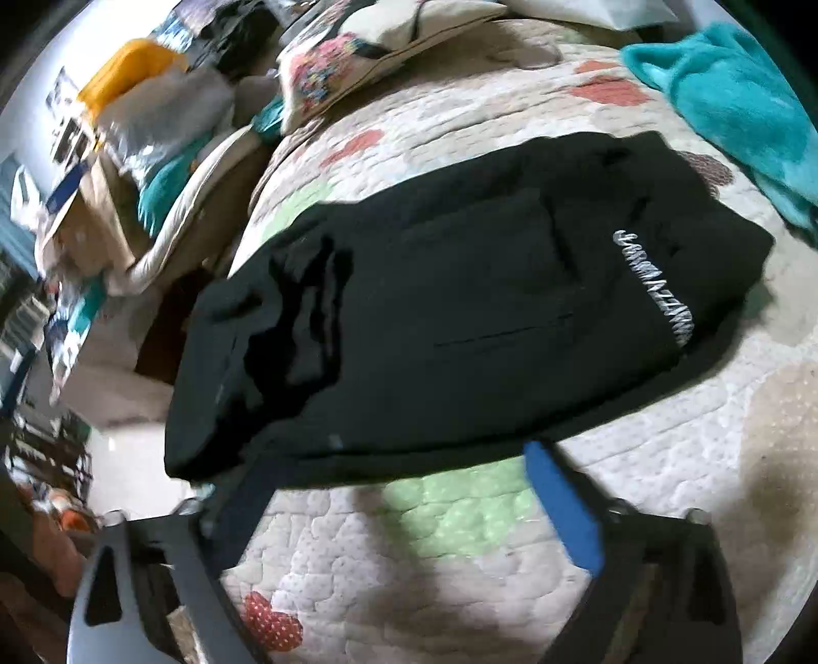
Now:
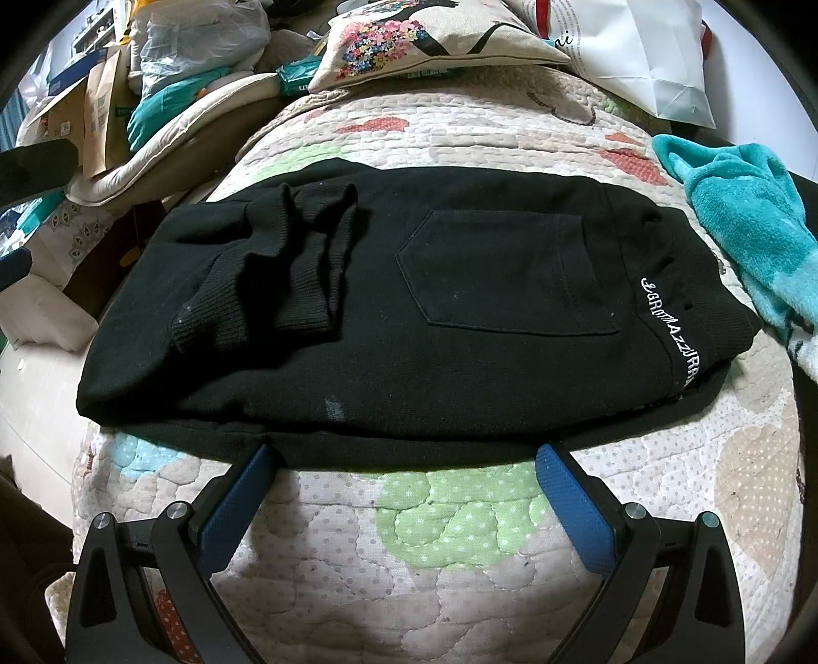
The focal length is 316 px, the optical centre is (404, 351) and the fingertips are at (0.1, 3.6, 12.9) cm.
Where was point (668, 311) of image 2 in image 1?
[655, 261]
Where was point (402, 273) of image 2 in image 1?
[380, 304]
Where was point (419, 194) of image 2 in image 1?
[387, 219]
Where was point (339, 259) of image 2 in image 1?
[330, 307]
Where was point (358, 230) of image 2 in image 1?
[344, 272]
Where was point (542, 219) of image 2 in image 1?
[500, 205]
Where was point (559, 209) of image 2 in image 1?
[517, 185]
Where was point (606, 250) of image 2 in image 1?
[573, 212]
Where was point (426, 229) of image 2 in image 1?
[398, 252]
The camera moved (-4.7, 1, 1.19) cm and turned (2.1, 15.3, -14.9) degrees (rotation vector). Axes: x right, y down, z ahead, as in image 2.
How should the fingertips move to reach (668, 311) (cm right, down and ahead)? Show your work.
Match in image 1: (655, 261)
Lens distortion: too large to triangulate
Depth by eye ≈ 11.1 cm
Right of the camera ≈ 12.7 cm
Down from the camera ≈ -2.0 cm
Offset = (right, down, depth) − fingertips = (12.7, -2.0, 11.1) − (0.1, 3.6, 12.9) = (12.6, -5.6, -1.8) cm
Between the fingers? no
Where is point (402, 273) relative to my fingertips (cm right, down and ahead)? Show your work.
Match in image 1: (380, 304)
Lens distortion: small
Without the rotation = (380, 304) rotated by (-2.1, -15.3, 14.9) degrees = (305, 297)
Shift in x = 305 − 402 = -97 px
Pixels from centre = 305 − 404 = -99 px
Depth = (focal length × move right − pixels from centre × move ahead) / shift = (316 × (-4.7) − (-99) × 1.19) / (-97) = (-1485.2 − (-117.81)) / (-97) = -1367.39 / (-97) = 14.1 cm
Right of the camera = (x − centre x) × depth / focal length = (402 − 404) × 14.1 / 316 = -0.1 cm
Down from the camera = (y − centre y) × depth / focal length = (273 − 351) × 14.1 / 316 = -3.5 cm
Offset = (right, down, depth) − fingertips = (-0.1, -3.5, 14.1) − (0.1, 3.6, 12.9) = (-0.2, -7.1, 1.2) cm
Between the fingers? no
